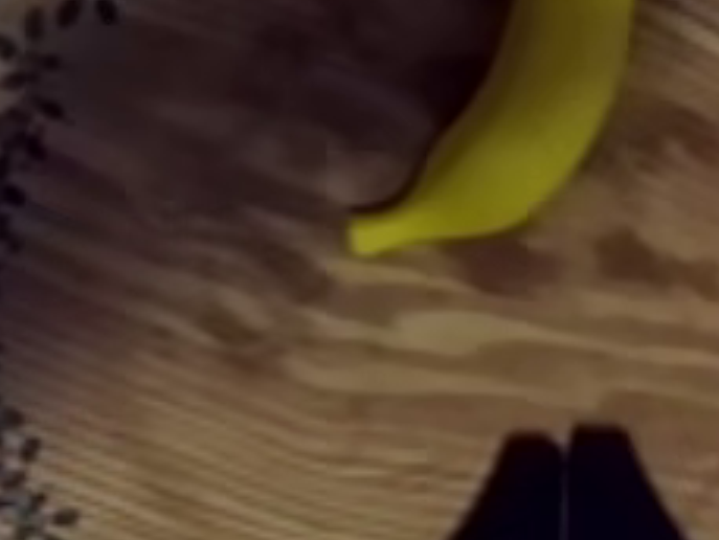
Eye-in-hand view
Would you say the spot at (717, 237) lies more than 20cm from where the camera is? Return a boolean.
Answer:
True
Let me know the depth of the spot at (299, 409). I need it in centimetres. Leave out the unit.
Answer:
34.6
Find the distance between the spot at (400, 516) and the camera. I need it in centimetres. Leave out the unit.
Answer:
35.7
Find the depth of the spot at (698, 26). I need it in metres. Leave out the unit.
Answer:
0.334
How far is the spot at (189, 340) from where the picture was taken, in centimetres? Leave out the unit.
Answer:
33.7
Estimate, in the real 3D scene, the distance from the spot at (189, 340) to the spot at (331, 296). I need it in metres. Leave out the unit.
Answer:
0.041
